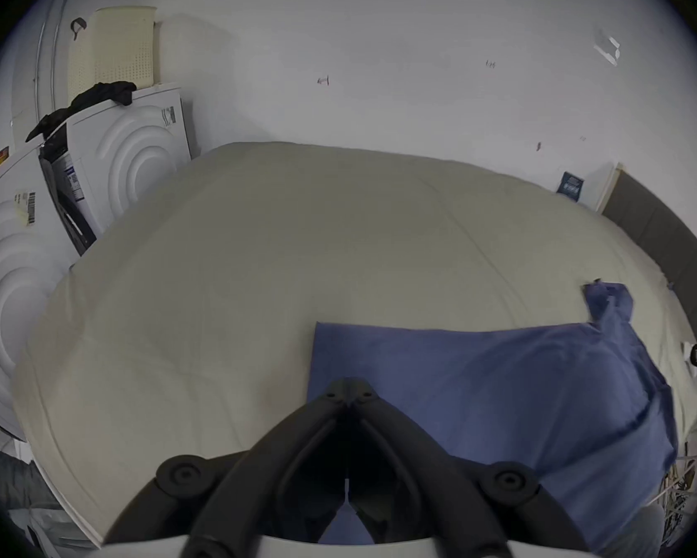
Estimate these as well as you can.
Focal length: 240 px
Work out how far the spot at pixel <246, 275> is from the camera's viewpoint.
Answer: ~29.2 cm
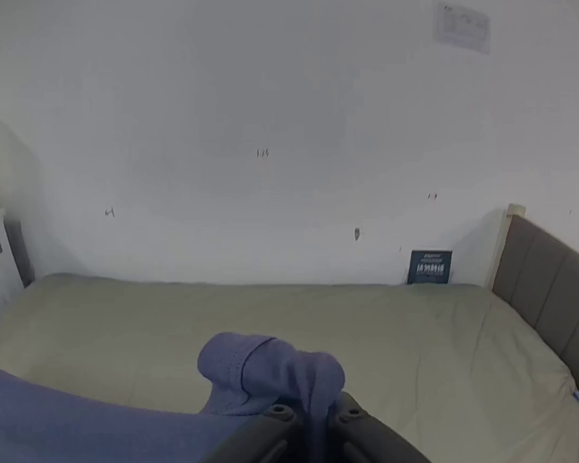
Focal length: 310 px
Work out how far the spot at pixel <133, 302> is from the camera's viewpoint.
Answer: ~98.4 cm
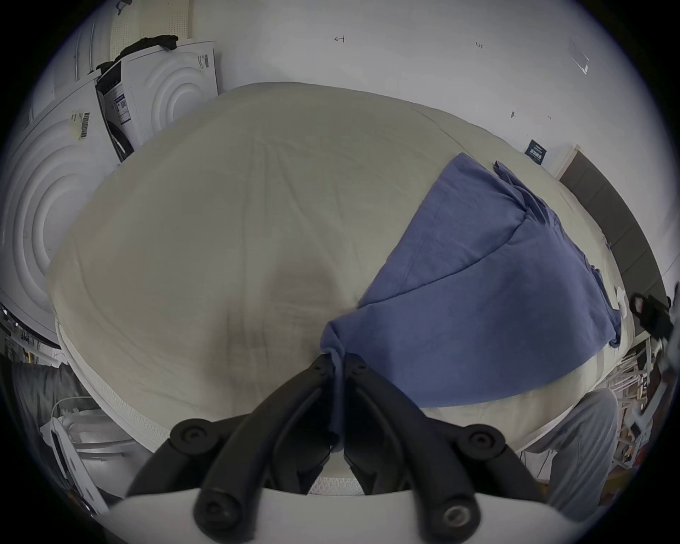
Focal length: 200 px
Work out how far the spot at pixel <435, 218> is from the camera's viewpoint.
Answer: ~20.0 cm
